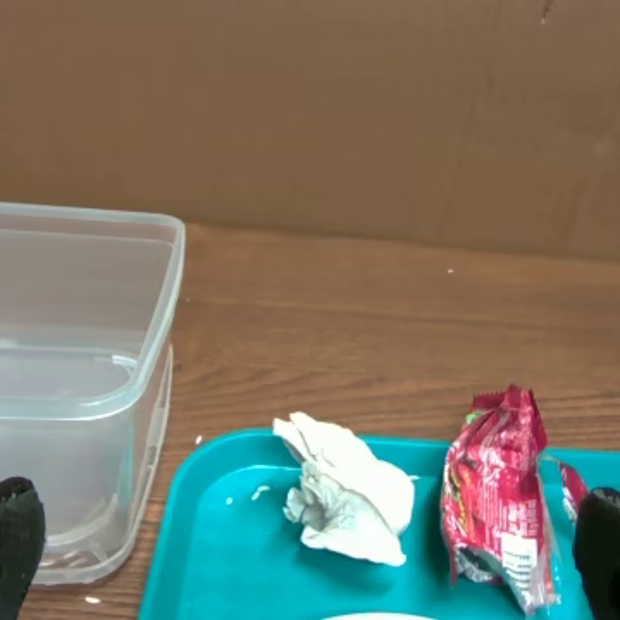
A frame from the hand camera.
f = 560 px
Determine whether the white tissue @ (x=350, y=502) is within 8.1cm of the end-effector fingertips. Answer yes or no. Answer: No
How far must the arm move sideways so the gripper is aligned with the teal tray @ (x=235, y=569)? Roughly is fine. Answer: Left 4cm
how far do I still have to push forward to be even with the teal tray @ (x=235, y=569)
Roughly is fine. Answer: 11cm
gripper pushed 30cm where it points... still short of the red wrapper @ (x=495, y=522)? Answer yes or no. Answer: No
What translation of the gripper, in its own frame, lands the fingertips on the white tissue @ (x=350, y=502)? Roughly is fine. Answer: Right 2cm, then down 12cm, then forward 12cm
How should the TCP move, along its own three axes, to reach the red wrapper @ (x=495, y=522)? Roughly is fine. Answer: Right 9cm, then down 15cm, then forward 14cm
